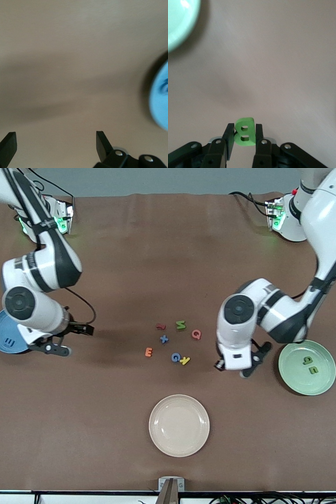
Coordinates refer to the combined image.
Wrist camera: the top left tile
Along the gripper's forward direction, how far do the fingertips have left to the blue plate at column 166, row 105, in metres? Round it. 0.12 metres more.
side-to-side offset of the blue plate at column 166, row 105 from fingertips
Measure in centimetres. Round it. 22 centimetres right.
